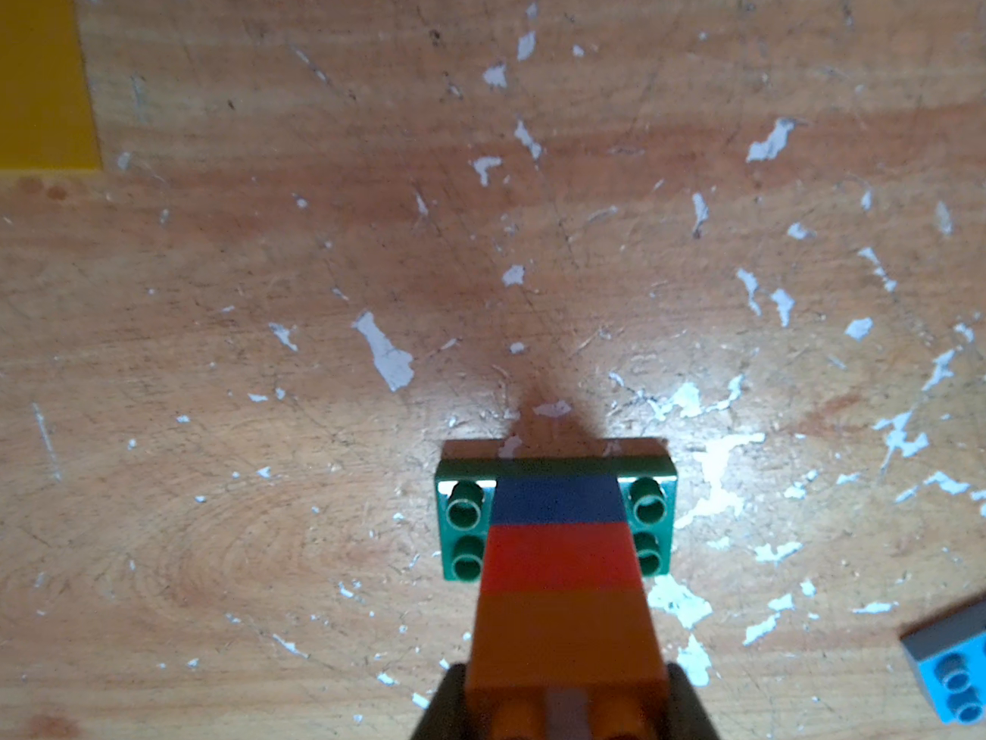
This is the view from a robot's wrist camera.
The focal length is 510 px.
What's the depth of the green plate at (463,510) in this frame?
A. 13.7 cm
B. 8.8 cm
A.

Tell me the horizontal and vertical moves to align the end effector with the brown brick at (563,641). (Unit: cm)
right by 0.1 cm; up by 1.6 cm

I need to line up with the green plate at (463,510). How far sideways?
A. right by 2.6 cm
B. left by 2.6 cm
B.

distance camera the brown brick at (563,641)
A. 4.4 cm
B. 8.5 cm
B.

